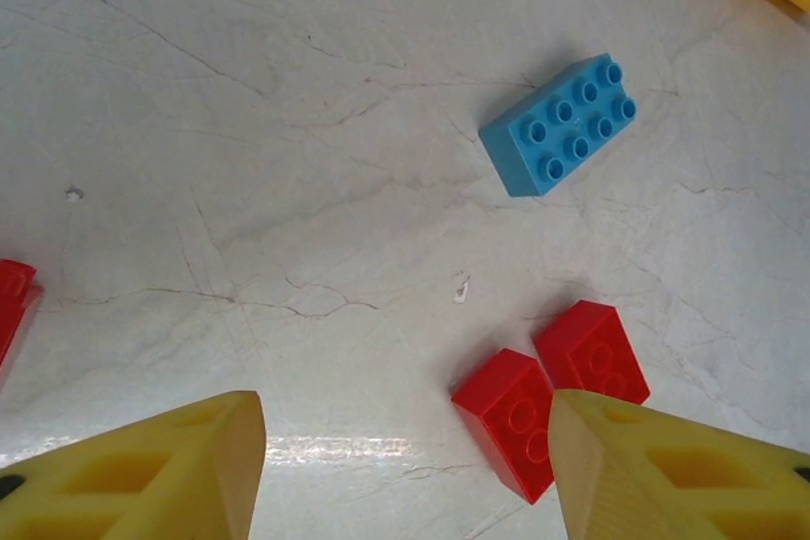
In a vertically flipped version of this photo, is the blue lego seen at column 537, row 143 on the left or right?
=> Right.
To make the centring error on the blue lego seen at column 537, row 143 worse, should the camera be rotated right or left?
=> Left.
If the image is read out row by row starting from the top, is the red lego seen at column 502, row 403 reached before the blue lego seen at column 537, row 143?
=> No.
